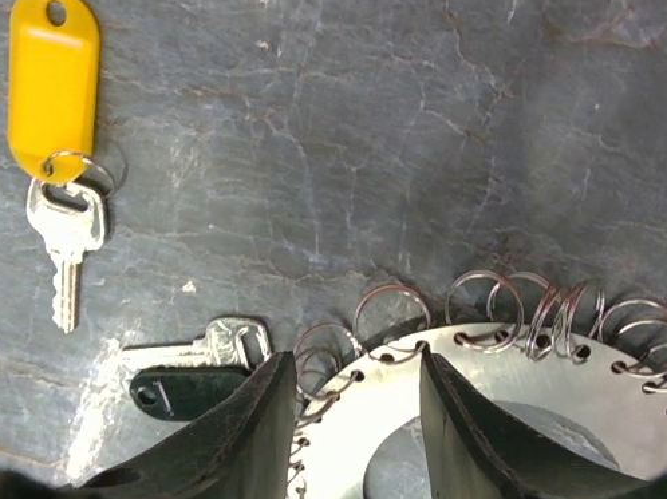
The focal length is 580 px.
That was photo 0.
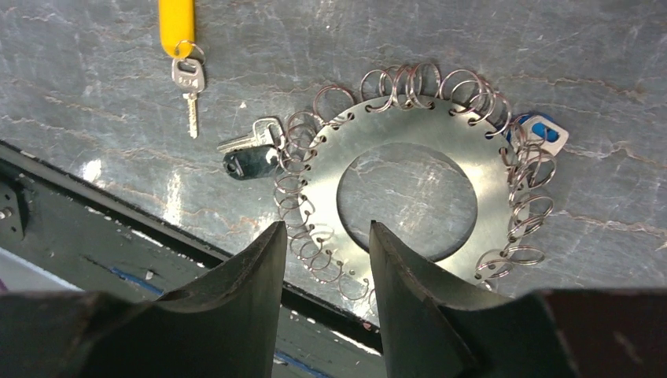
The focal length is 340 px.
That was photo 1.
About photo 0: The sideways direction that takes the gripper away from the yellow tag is right.
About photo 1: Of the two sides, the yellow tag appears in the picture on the left.
